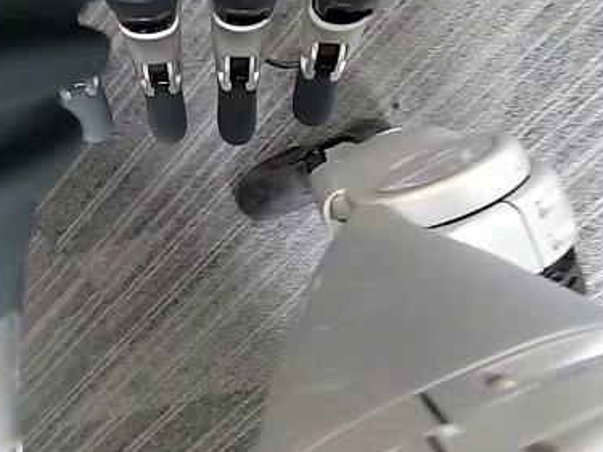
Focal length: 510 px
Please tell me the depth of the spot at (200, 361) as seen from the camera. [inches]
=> 25.1
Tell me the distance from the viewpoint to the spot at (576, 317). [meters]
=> 0.154
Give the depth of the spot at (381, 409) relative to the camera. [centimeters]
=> 14.3
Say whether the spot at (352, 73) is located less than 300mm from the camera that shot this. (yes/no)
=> No.
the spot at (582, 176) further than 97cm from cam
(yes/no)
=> No.
